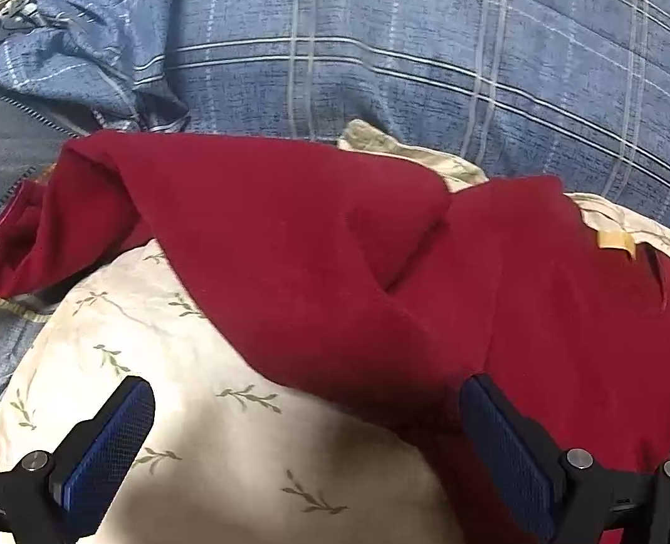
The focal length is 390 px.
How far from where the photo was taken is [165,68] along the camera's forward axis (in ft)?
0.939

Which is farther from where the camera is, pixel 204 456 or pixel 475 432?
pixel 204 456

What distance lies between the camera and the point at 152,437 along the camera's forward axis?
0.139 m

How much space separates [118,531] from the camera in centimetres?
10.8

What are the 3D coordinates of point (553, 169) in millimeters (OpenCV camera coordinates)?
(195, -88, 294)

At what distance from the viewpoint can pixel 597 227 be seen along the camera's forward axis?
282mm

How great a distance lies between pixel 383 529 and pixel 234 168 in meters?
0.166

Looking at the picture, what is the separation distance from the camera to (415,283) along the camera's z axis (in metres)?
0.193

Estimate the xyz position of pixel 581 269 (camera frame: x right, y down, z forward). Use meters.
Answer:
(0.164, -0.001, 0.219)

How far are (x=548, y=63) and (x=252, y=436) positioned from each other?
13.46 inches

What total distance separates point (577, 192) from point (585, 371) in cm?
21.0

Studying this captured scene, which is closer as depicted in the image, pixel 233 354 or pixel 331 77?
pixel 233 354

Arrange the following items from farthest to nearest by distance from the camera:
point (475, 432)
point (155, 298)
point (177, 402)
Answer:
point (155, 298), point (177, 402), point (475, 432)

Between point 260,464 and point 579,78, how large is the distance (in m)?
0.364

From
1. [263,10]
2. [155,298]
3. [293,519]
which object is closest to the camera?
[293,519]

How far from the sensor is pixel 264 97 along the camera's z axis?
0.973ft

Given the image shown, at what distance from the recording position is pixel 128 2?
239mm

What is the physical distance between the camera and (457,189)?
0.826 ft

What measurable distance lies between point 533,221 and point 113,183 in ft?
0.881

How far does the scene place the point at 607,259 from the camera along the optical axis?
0.257 m

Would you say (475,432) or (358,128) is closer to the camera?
(475,432)

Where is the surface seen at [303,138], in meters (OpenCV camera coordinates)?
(-0.026, -0.114, 0.313)

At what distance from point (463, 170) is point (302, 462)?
10.04 inches
